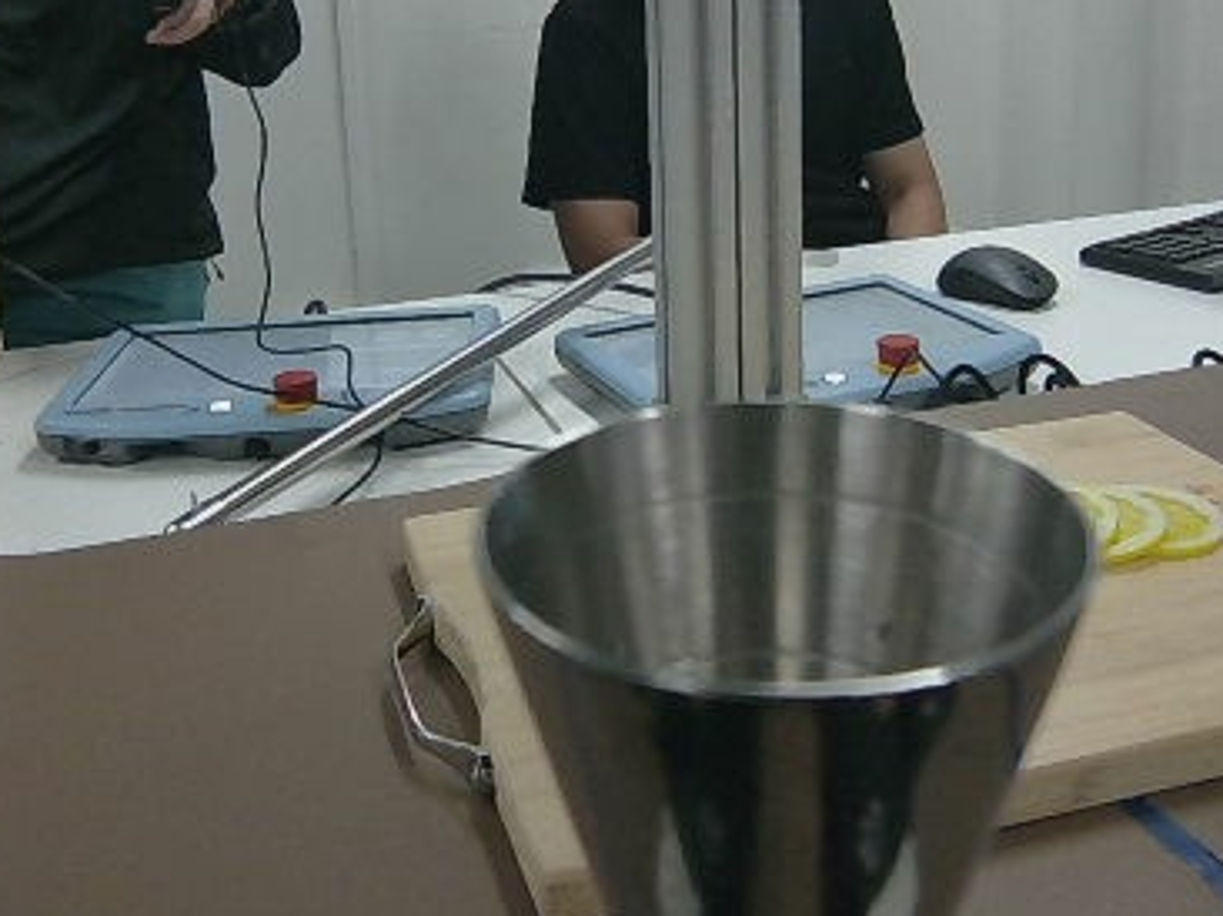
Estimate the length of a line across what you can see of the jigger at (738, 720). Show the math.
True span: about 3.7 cm
Edges: (536, 720), (1034, 720)
Apparent span = 1034 - 536 = 498 px
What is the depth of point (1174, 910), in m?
0.396
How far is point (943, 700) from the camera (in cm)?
10.5
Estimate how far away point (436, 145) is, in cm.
261.7
